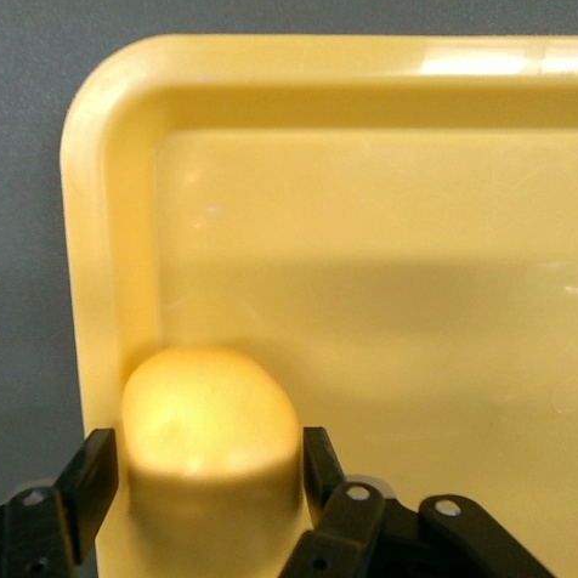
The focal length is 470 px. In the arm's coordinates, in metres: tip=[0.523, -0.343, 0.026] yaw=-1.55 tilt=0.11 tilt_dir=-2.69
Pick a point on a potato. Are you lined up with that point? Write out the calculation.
Potato: pixel (207, 414)
Where the gripper would land: (209, 469)
Error right in the image ≈ 0.001 m
Error up in the image ≈ 0.031 m
Image right, in the arm's axes = (cos(yaw), sin(yaw)) = (cos(-1.55), sin(-1.55)) = (0.021, -1.000)
Image up, in the arm's axes = (-sin(yaw), cos(yaw)) = (1.000, 0.021)
Move = error right × image right + error up × image up = 0.001 × (0.021, -1.000) + 0.031 × (1.000, 0.021) = (0.031, 0.000) m
New position = tip + move = (0.523, -0.343) + (0.031, 0.000) = (0.554, -0.343) m
Distance to move = √(0.031² + 0.000²) = 0.031 m
Lined up (within 0.02 m)? 0.031 ≥ 0.02, so no
